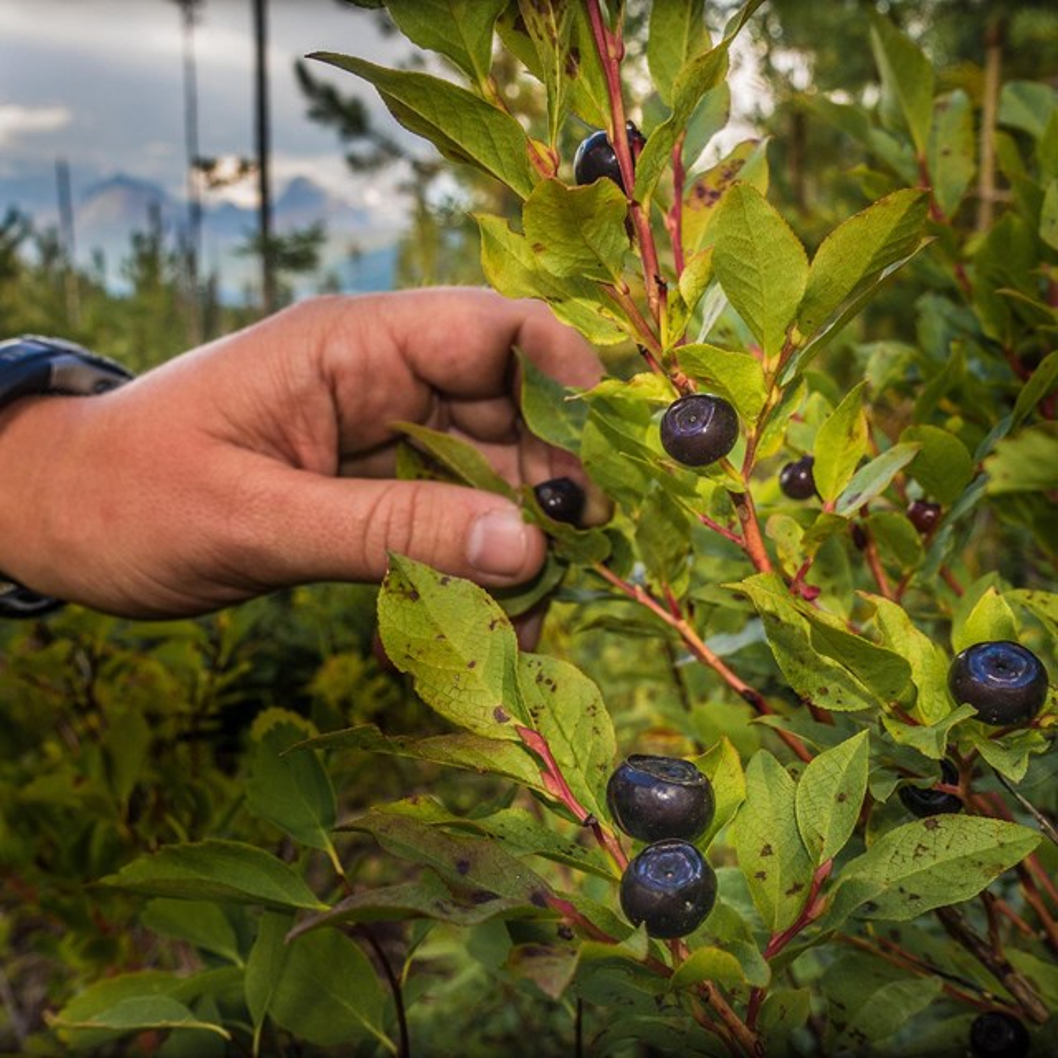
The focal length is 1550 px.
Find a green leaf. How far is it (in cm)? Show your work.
Location: (443, 751)
Edge pixels: (309, 739), (536, 766)
Size in the image = √((536 − 309)² + (766 − 739)²) = 229 px
Actual size ≈ 2.7 cm
Distance = focal length × actual size / size in the image = 1550 × 2.7 / 229 = 18.3 cm
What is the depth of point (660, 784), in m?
0.177
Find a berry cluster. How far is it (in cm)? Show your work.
Location: (670, 848)
Edge pixels: (653, 756), (673, 938)
Size in the image = √((673 − 653)² + (938 − 756)²) = 183 px
Actual size ≈ 2.1 cm
Distance = focal length × actual size / size in the image = 1550 × 2.1 / 183 = 17.8 cm
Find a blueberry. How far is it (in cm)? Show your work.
Location: (660, 799)
Edge pixels: (607, 787), (714, 809)
Size in the image = √((714 − 607)² + (809 − 787)²) = 109 px
Actual size ≈ 1.3 cm
Distance = focal length × actual size / size in the image = 1550 × 1.3 / 109 = 18.5 cm
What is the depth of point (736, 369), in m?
0.188
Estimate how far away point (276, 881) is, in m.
0.200
